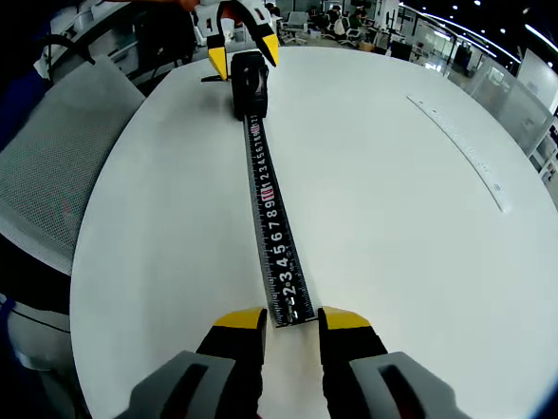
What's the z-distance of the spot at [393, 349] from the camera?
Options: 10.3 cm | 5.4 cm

10.3 cm

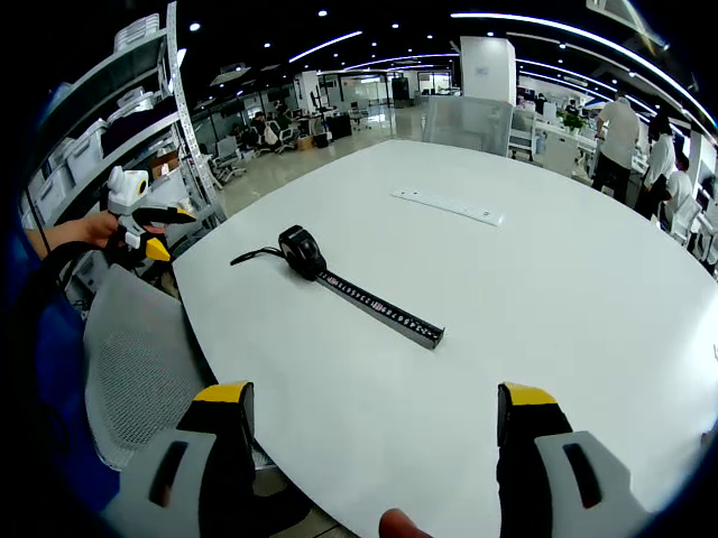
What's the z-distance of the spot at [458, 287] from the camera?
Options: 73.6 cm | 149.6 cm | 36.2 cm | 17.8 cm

36.2 cm

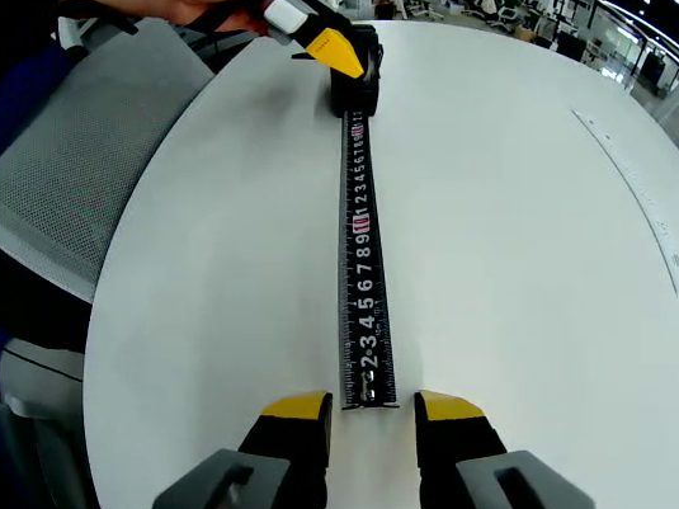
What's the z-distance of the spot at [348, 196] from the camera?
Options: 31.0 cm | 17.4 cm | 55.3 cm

17.4 cm

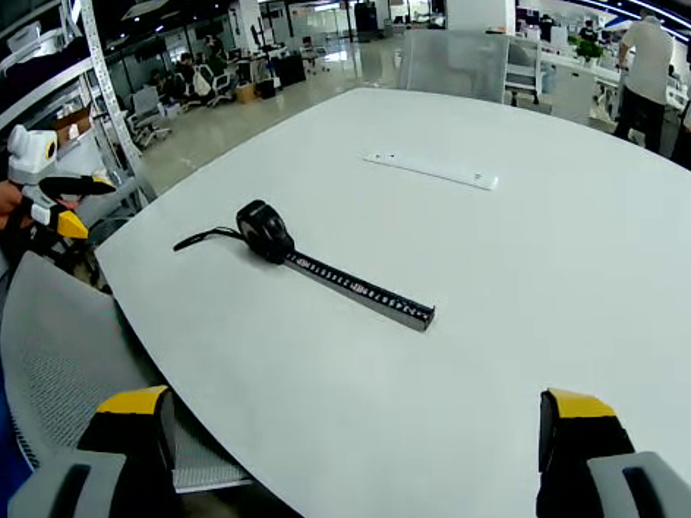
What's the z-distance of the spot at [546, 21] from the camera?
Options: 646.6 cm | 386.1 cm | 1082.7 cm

386.1 cm

